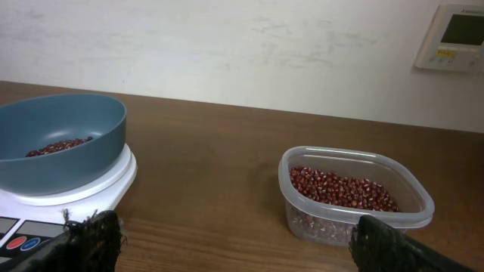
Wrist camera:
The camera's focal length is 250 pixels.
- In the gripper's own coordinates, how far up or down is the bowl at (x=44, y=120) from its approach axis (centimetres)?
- down 5.2cm
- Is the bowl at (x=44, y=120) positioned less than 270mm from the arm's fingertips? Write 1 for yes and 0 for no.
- 0
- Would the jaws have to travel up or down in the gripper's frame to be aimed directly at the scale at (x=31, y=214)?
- down
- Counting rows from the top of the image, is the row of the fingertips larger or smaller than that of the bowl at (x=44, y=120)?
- larger
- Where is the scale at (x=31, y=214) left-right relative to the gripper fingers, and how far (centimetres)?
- left 22.9cm
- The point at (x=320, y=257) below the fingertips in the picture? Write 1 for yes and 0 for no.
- 1
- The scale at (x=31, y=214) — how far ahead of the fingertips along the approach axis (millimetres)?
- approx. 133mm
